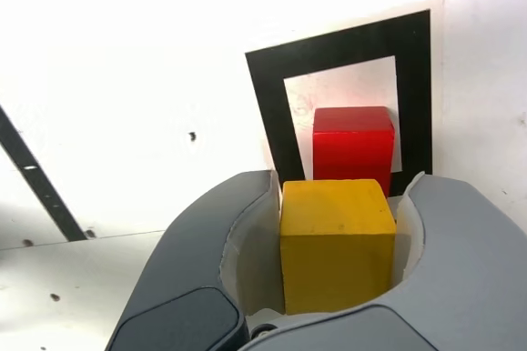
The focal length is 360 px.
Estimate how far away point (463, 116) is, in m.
0.201
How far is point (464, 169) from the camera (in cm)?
21.8
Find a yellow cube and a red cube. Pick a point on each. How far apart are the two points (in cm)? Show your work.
Yellow cube: pixel (337, 252), depth ≈ 11.9 cm
Red cube: pixel (353, 147), depth ≈ 17.8 cm
Difference across the image ≈ 4.8 cm
Depth difference = 17.8 - 11.9 = 5.9 cm
Distance = sqrt(difference across the image^2 + depth difference^2) = sqrt(4.8^2 + 5.9^2) = 7.6 cm
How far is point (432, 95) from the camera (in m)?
0.197
